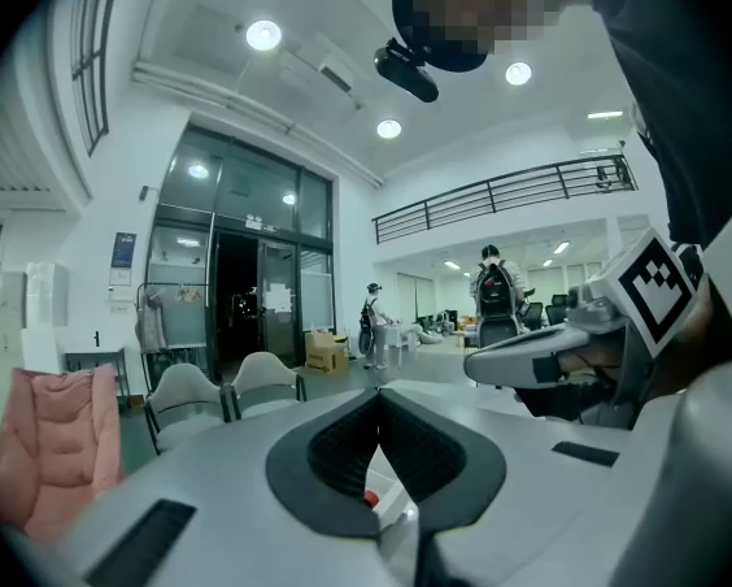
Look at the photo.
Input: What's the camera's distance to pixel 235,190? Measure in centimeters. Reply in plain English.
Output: In this image, the depth of pixel 235,190 is roughly 308.0 centimeters.
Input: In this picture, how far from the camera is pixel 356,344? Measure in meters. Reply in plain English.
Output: Pixel 356,344 has a depth from the camera of 4.702 meters.
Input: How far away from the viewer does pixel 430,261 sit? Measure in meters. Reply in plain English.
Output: Relative to the camera, pixel 430,261 sits at a depth of 5.582 meters.
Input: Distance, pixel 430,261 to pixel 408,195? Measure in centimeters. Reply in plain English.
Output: Going straight from pixel 430,261 to pixel 408,195 covers 200.3 centimeters.
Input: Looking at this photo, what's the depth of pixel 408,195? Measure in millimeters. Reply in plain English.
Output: From where the picture was taken, pixel 408,195 is about 4984 millimeters away.
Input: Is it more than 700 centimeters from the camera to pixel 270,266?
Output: no
